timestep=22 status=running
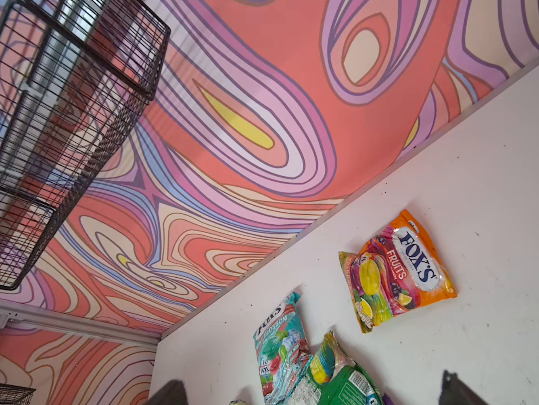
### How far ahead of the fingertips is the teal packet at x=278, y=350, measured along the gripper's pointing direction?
Roughly 27 cm.

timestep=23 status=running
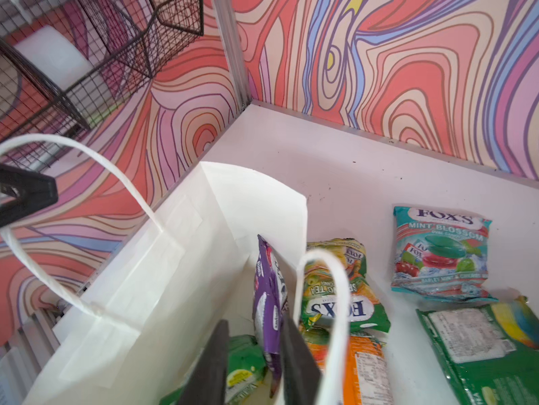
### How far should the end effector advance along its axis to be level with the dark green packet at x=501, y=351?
11 cm along the approach axis.

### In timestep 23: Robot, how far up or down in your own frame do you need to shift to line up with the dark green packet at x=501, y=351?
The dark green packet at x=501, y=351 is 19 cm down.

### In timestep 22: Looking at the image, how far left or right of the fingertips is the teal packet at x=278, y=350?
Estimate: 5 cm left.

